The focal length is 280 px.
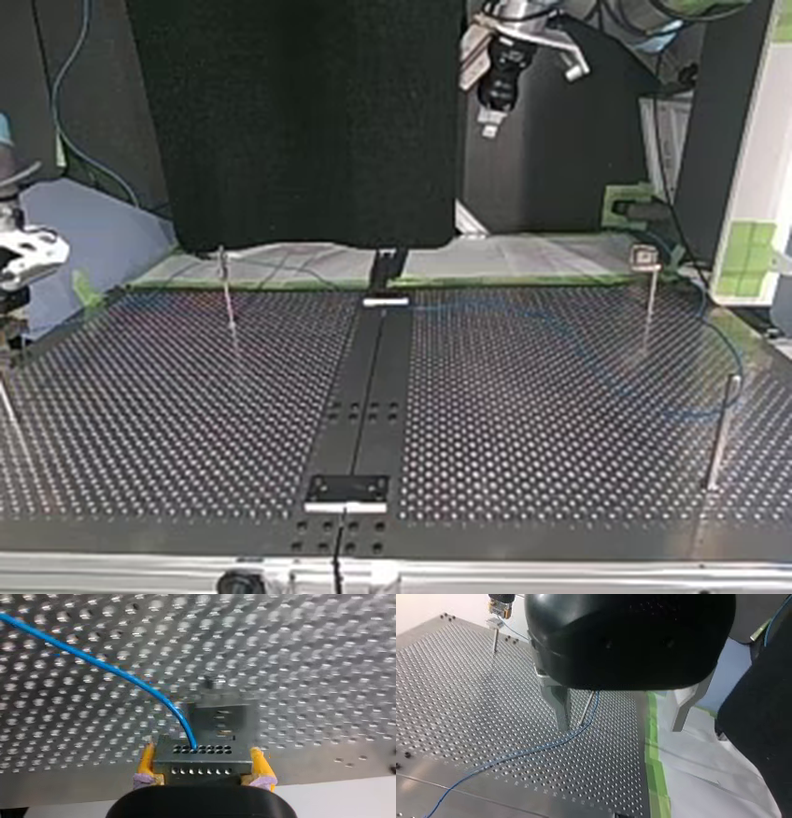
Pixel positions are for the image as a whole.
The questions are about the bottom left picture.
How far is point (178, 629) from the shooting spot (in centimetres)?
24.5

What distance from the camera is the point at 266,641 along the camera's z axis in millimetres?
251

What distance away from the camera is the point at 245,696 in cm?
28.3

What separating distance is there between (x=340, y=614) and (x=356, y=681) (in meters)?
0.071

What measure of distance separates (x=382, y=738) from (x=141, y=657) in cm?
27.4

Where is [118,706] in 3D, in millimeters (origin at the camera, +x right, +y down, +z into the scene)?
(-83, -8, 288)

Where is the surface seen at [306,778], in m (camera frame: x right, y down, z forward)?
(0.132, 0.079, 0.347)

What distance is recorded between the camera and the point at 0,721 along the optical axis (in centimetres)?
29.7

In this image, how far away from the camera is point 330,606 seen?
0.773 feet

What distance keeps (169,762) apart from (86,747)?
237 millimetres

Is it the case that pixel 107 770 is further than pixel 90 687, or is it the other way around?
pixel 107 770

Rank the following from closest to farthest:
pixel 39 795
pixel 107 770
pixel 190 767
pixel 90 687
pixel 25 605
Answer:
pixel 190 767 < pixel 25 605 < pixel 90 687 < pixel 107 770 < pixel 39 795

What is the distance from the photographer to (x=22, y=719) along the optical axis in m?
0.296

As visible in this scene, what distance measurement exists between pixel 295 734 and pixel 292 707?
0.121ft

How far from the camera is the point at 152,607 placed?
23.4cm

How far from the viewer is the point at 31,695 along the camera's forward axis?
0.917 ft

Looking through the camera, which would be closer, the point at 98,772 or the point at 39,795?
the point at 98,772
